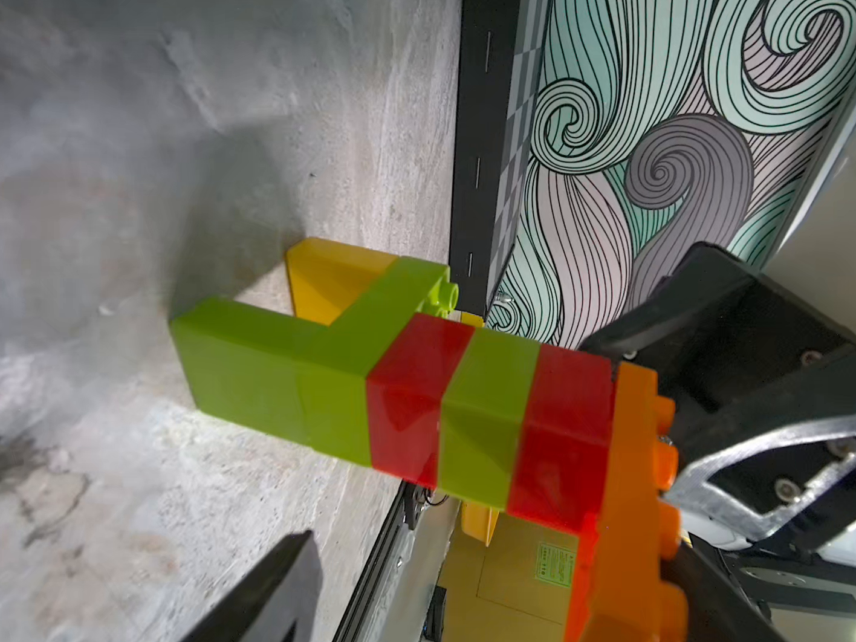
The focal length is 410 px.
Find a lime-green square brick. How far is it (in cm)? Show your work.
Position in the image: (483, 401)
Endpoints: (441, 408), (522, 425)
Apparent size = √((522 − 441)² + (425 − 408)²) = 83 px
True size ≈ 1.8 cm
Distance from the camera = focal length × true size / apparent size = 410 × 1.8 / 83 = 8.9 cm
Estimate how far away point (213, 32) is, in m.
0.102
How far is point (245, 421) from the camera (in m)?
0.114
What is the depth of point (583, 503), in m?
0.094
